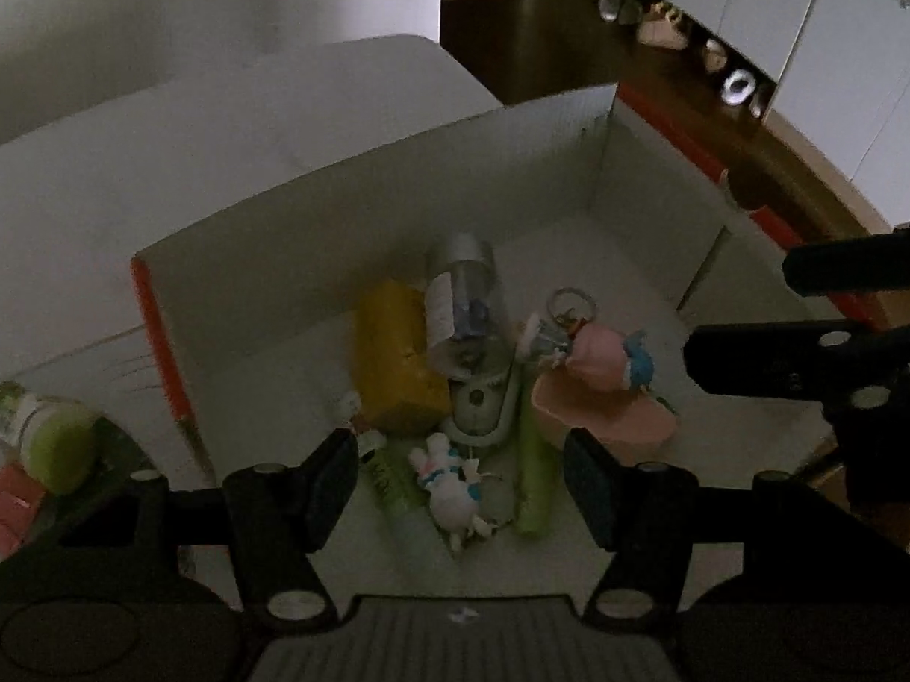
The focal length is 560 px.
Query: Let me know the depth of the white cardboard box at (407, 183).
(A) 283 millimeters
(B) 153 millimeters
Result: A
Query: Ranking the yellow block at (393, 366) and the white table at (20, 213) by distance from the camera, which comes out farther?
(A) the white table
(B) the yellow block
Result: A
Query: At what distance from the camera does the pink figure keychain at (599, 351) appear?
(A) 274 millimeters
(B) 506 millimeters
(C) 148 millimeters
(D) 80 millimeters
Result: A
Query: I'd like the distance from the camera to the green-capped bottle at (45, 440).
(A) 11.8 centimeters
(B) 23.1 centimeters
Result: B
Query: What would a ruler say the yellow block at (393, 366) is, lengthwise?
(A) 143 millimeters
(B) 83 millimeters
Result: B
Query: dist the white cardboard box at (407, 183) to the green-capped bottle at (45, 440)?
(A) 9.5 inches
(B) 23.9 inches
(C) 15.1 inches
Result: A
